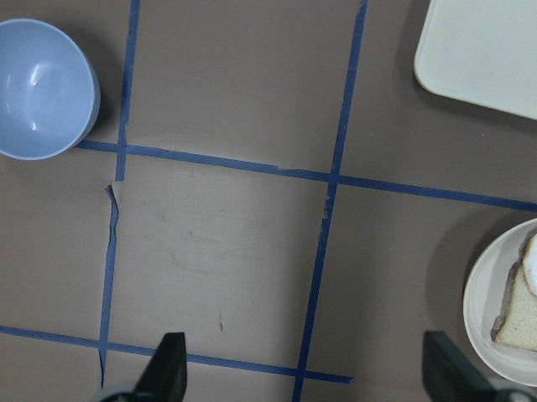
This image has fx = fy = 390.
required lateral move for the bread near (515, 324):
right
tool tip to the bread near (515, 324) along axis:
0.267 meters
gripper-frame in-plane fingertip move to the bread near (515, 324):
0.261 meters right, 0.111 meters down
